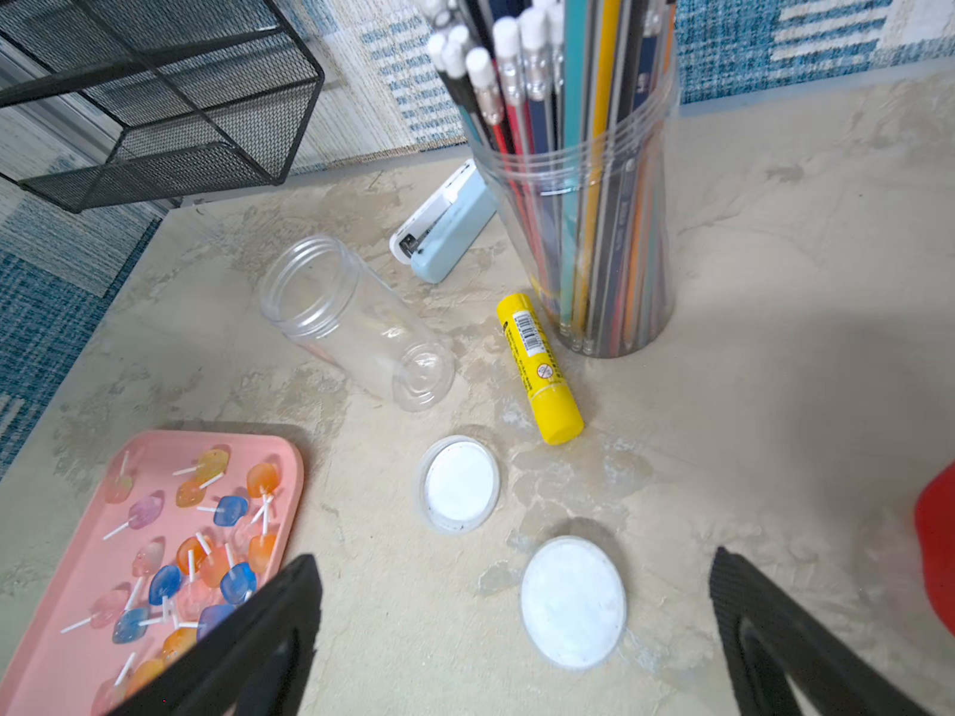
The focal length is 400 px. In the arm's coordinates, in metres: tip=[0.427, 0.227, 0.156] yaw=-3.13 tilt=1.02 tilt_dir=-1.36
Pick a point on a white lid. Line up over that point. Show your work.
White lid: at (572, 601)
Spot straight below the gripper: (601, 594)
Gap right in the picture: about -0.015 m
Gap up in the picture: about -0.003 m
Picture right, in the arm's axes = (cos(yaw), sin(yaw)) = (cos(-3.13), sin(-3.13)) = (-1.000, -0.012)
Picture up, in the arm's axes = (-sin(yaw), cos(yaw)) = (0.012, -1.000)
Move = gap right * picture right + gap up * picture up = -0.015 * (-1.000, -0.012) + (-0.003) * (0.012, -1.000) = (0.015, 0.003) m
Target = tip + move = (0.427, 0.227) + (0.015, 0.003) = (0.442, 0.230) m
Length of the move = sqrt(0.015^2 + 0.003^2) = 0.015 m
Lined up before moving (within 0.02 m)? 0.015 < 0.02, so yes
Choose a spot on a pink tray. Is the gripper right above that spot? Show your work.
Pink tray: at (58, 620)
Spot straight below the gripper: (601, 594)
Gap right in the picture: about -0.418 m
Gap up in the picture: about -0.016 m
Picture right, in the arm's axes = (cos(yaw), sin(yaw)) = (cos(-3.13), sin(-3.13)) = (-1.000, -0.012)
Picture up, in the arm's axes = (-sin(yaw), cos(yaw)) = (0.012, -1.000)
Move = gap right * picture right + gap up * picture up = -0.418 * (-1.000, -0.012) + (-0.016) * (0.012, -1.000) = (0.418, 0.021) m
Target = tip + move = (0.427, 0.227) + (0.418, 0.021) = (0.845, 0.248) m
Length of the move = sqrt(0.418^2 + 0.021^2) = 0.419 m
Lined up (within 0.02 m)? 0.419 >= 0.02, so no
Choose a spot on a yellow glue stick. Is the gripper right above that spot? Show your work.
Yellow glue stick: at (537, 364)
Spot straight below the gripper: (601, 594)
Gap right in the picture: about -0.025 m
Gap up in the picture: about 0.115 m
Picture right, in the arm's axes = (cos(yaw), sin(yaw)) = (cos(-3.13), sin(-3.13)) = (-1.000, -0.012)
Picture up, in the arm's axes = (-sin(yaw), cos(yaw)) = (0.012, -1.000)
Move = gap right * picture right + gap up * picture up = -0.025 * (-1.000, -0.012) + 0.115 * (0.012, -1.000) = (0.026, -0.115) m
Target = tip + move = (0.427, 0.227) + (0.026, -0.115) = (0.453, 0.112) m
Length of the move = sqrt(0.026^2 + (-0.115)^2) = 0.118 m
Lined up (within 0.02 m)? 0.118 >= 0.02, so no
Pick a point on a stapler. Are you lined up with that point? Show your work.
Stapler: at (443, 227)
Spot straight below the gripper: (601, 594)
Gap right in the picture: about -0.098 m
Gap up in the picture: about 0.239 m
Picture right, in the arm's axes = (cos(yaw), sin(yaw)) = (cos(-3.13), sin(-3.13)) = (-1.000, -0.012)
Picture up, in the arm's axes = (-sin(yaw), cos(yaw)) = (0.012, -1.000)
Move = gap right * picture right + gap up * picture up = -0.098 * (-1.000, -0.012) + 0.239 * (0.012, -1.000) = (0.101, -0.238) m
Target = tip + move = (0.427, 0.227) + (0.101, -0.238) = (0.528, -0.011) m
Length of the move = sqrt(0.101^2 + (-0.238)^2) = 0.259 m
Lined up (within 0.02 m)? 0.259 >= 0.02, so no
